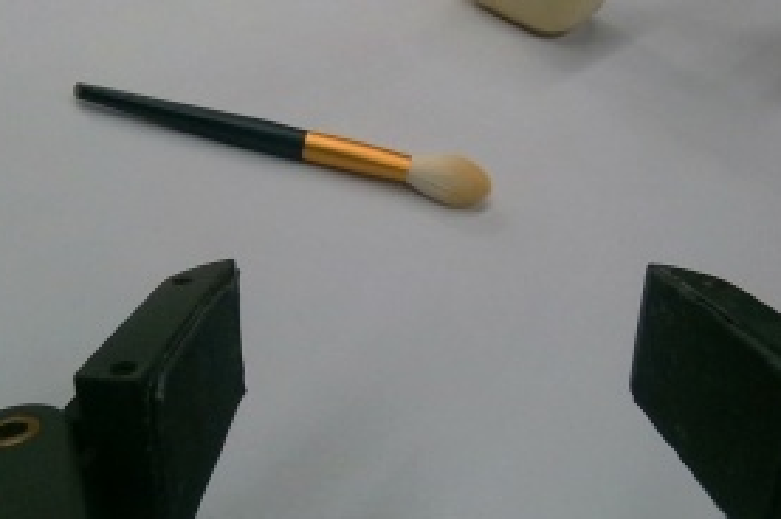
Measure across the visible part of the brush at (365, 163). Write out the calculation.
Physical size: about 14.7 cm
Opposite edges: (154, 122), (489, 187)
Size in the image = sqrt((489 - 154)^2 + (187 - 122)^2) = 341 px
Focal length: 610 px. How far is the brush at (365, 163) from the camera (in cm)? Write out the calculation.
Depth = focal length * physical size / size in the image = 610 * 14.7 / 341 = 26.3 cm
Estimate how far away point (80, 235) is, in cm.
21.7
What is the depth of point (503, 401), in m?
0.204
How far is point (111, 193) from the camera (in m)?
0.234
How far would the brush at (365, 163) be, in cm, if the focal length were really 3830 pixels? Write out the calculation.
Depth = focal length * physical size / size in the image = 3830 * 14.7 / 341 = 165.1 cm
